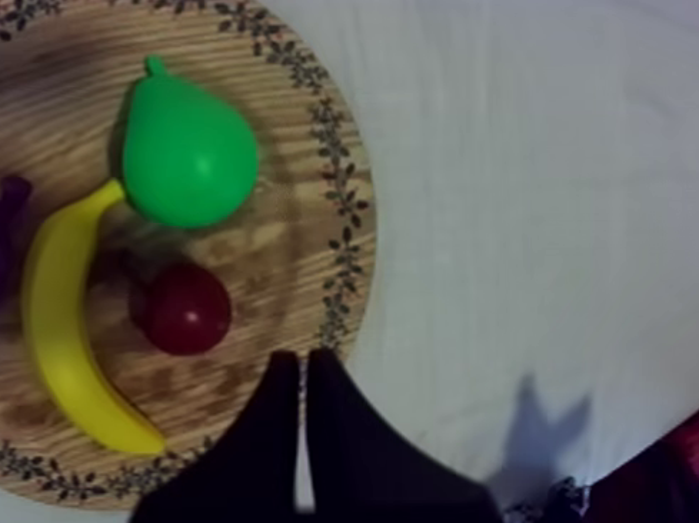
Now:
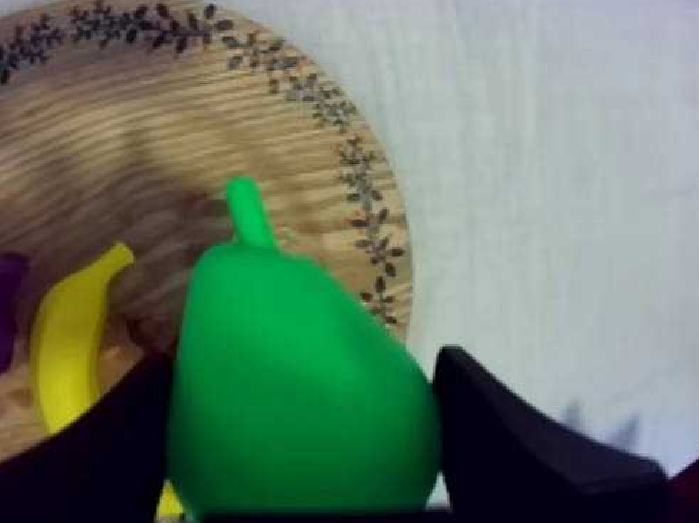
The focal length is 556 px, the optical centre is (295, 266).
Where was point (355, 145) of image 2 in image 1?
[326, 104]
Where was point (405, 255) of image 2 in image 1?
[369, 207]
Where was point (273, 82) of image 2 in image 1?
[257, 45]
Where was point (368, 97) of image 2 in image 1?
[338, 68]
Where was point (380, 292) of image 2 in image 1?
[347, 241]
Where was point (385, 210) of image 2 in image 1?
[351, 165]
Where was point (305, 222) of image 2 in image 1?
[279, 171]
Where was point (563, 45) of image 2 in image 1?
[513, 36]
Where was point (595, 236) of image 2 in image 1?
[543, 209]
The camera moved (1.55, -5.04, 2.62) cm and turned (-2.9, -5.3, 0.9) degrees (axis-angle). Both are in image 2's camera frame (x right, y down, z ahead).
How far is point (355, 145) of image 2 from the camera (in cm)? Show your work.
Same point in image 1: (326, 104)
Lens distortion: small
Without the rotation = (326, 104) rotated by (2.9, 5.3, -0.9) degrees = (376, 70)
Disparity in y = 70 - 145 = -75 px
Pixels from centre = 70 - 266 = -196 px
Depth = (focal length * move down - pixels from centre * move ahead) / disparity = (556 * (-5.04) - (-196) * 2.62) / (-75) = (-2802.24 - (-513.52)) / (-75) = -2288.72 / (-75) = 30.5 cm
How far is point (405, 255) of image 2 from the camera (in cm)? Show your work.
Same point in image 1: (369, 207)
Lens distortion: small
Without the rotation = (369, 207) rotated by (2.9, 5.3, -0.9) degrees = (422, 176)
Disparity in y = 176 - 255 = -79 px
Pixels from centre = 176 - 266 = -90 px
Depth = (focal length * move down - pixels from centre * move ahead) / disparity = (556 * (-5.04) - (-90) * 2.62) / (-79) = (-2802.24 - (-235.8)) / (-79) = -2566.44 / (-79) = 32.5 cm
